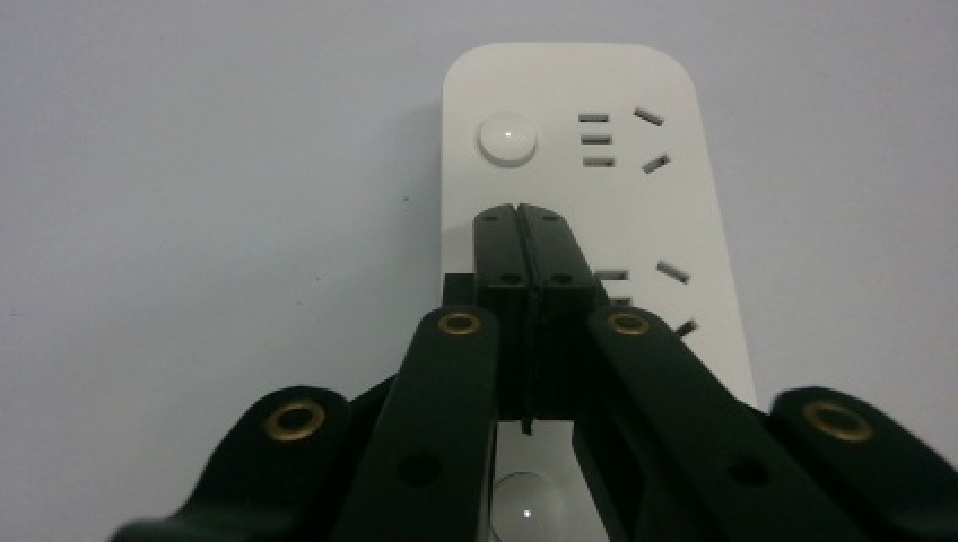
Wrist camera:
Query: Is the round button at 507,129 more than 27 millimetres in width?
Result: nope
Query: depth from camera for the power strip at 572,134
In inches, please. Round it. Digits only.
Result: 5
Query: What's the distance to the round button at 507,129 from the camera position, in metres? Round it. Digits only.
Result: 0.13
